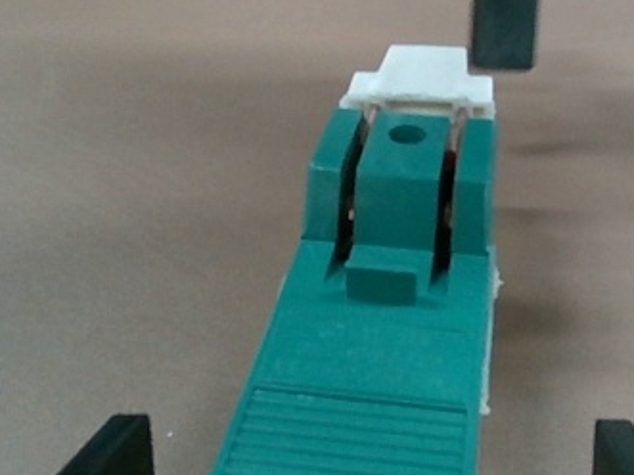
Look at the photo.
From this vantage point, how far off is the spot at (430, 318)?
About 14.5 centimeters

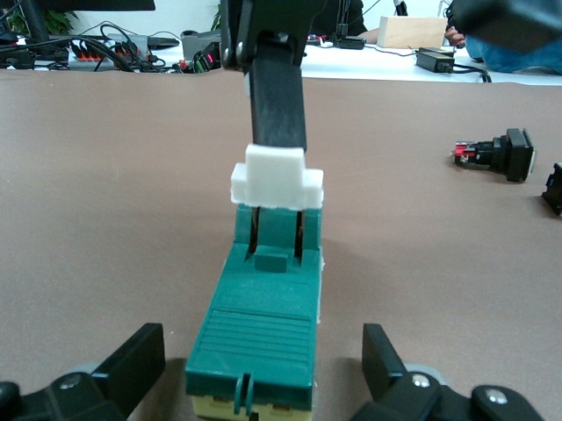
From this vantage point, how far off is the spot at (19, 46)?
About 77.5 centimeters

